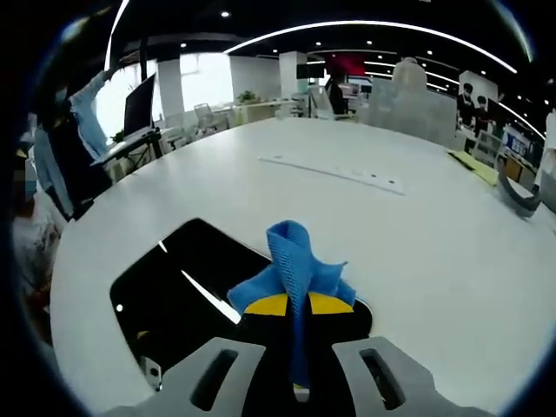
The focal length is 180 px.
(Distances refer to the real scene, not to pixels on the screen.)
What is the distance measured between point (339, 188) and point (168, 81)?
16.751ft

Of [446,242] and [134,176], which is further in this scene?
[134,176]

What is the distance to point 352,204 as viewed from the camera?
9.15 inches

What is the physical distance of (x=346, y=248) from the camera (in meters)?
0.174

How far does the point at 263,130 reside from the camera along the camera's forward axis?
66.1 cm

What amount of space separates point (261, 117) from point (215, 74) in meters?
2.363

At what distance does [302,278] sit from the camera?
11.2 cm

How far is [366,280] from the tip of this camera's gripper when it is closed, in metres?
0.057

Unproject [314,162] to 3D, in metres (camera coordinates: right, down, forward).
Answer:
(0.049, -0.100, 0.352)

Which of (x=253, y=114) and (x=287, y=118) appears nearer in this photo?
(x=287, y=118)

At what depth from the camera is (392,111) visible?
26.75 inches

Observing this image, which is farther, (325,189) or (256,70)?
(256,70)

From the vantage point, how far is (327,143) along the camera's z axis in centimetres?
46.6

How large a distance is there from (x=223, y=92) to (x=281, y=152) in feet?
17.388

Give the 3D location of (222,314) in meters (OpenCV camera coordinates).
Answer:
(-0.050, 0.077, 0.118)

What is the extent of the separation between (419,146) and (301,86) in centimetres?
563.0

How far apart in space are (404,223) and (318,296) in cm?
16.1

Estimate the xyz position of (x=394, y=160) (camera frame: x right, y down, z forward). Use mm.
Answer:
(247, -124, 367)

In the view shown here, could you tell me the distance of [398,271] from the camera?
144mm

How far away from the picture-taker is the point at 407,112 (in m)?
0.639

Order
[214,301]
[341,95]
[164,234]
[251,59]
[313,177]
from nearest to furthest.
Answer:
[214,301] < [164,234] < [313,177] < [341,95] < [251,59]

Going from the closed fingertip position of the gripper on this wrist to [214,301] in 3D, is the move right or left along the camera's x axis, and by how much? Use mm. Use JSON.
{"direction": "left", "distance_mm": 72}

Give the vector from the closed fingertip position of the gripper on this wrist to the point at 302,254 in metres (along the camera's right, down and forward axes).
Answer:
(-0.002, -0.027, 0.000)

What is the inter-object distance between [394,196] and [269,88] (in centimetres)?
655.0

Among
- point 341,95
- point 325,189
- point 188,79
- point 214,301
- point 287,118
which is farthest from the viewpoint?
point 188,79

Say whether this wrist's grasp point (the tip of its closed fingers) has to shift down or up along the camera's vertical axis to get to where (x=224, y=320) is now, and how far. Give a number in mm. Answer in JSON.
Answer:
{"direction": "down", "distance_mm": 24}

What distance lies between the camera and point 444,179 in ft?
0.968
